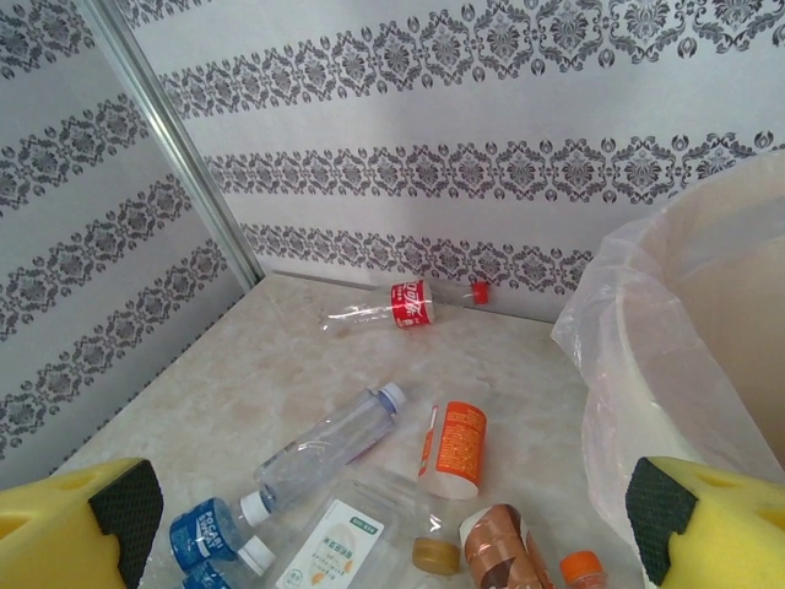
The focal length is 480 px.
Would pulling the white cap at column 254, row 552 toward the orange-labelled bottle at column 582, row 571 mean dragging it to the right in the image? yes
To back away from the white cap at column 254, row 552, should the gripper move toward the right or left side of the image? right
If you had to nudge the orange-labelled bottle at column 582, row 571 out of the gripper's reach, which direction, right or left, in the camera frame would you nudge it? right
